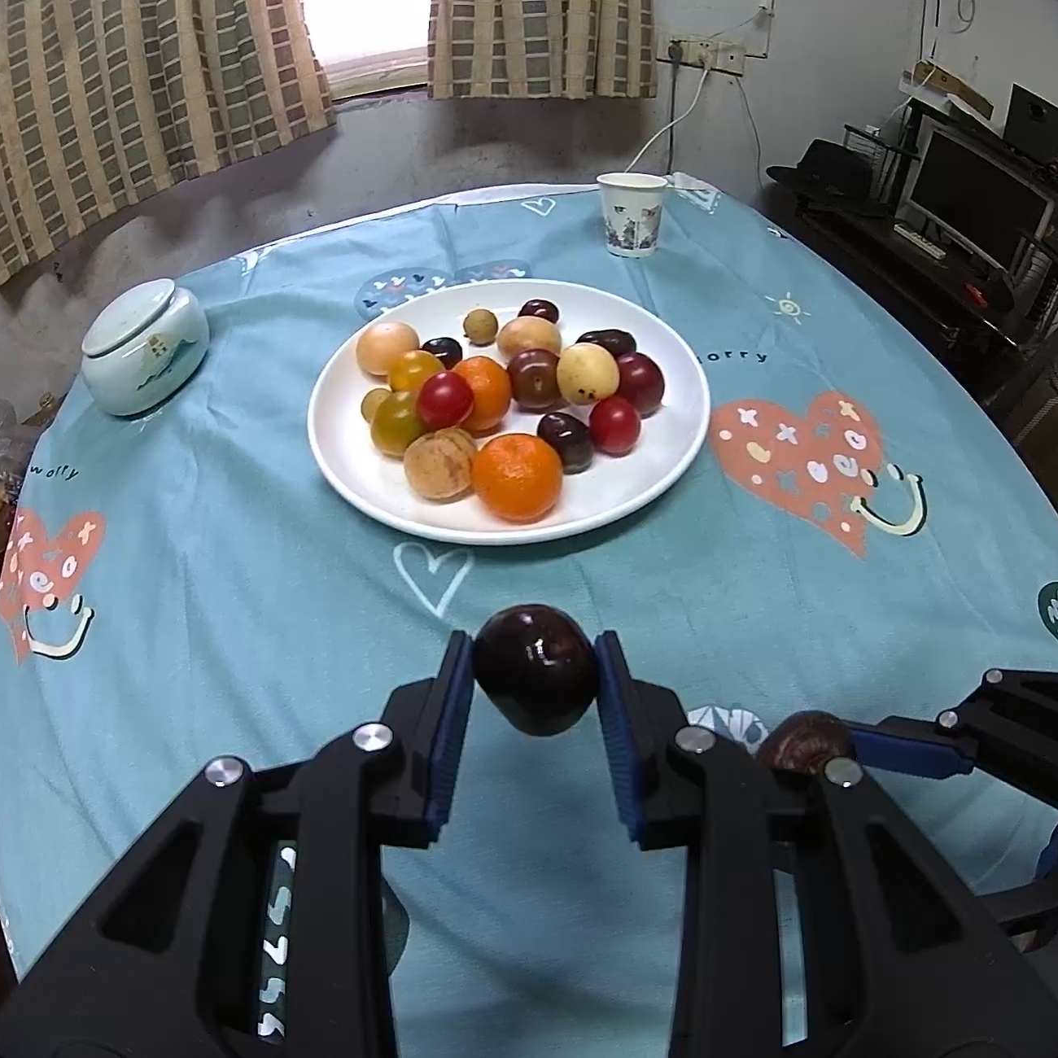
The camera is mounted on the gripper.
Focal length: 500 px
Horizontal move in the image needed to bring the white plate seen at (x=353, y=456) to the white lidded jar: left.
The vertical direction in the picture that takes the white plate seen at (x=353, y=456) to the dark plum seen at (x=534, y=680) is down.
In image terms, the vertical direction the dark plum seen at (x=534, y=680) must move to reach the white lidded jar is up.
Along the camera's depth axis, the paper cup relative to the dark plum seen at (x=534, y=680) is farther.
